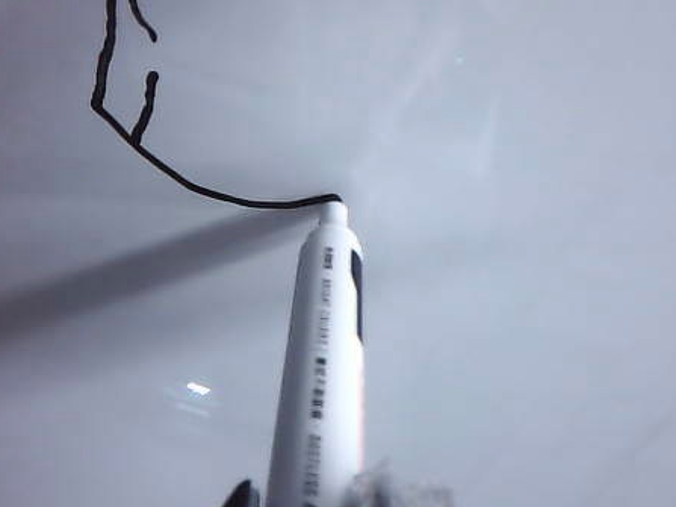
1. Depth-wise, which is further back, the point at (115, 368) or the point at (333, 141)?
The point at (115, 368).
2. Is the point at (194, 279) more than 30cm from where the picture was taken? Yes or no?
No.
3. Find the distance between the point at (554, 317) and the camera. Answer in centimetres.
Approximately 20.0cm.
